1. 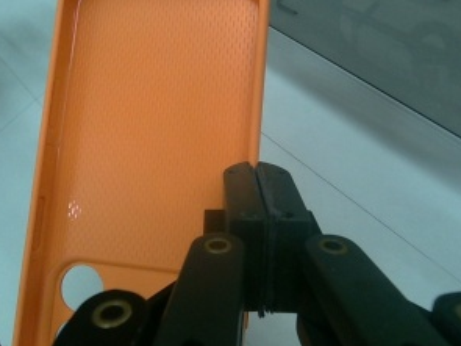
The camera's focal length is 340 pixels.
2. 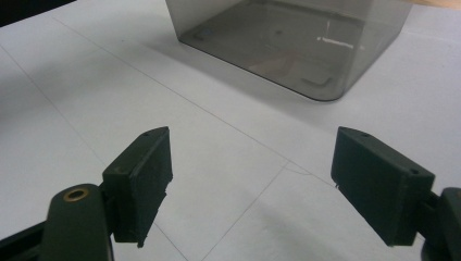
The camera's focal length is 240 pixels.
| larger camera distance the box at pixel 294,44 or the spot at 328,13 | The box at pixel 294,44. |
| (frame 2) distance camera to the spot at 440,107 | 187 mm. |
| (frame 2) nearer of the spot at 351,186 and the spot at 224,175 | The spot at 351,186. |
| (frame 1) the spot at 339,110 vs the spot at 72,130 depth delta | 97 mm. |
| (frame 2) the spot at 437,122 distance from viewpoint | 178 mm. |
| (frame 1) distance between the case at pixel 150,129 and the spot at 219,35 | 38 mm. |
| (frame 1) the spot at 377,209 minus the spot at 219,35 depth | 73 mm. |
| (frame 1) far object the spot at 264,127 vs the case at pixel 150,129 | The spot at 264,127. |
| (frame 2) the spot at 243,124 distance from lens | 200 mm. |
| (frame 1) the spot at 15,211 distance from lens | 232 mm. |
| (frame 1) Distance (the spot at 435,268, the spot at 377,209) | 38 mm. |
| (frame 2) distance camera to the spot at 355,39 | 155 mm. |
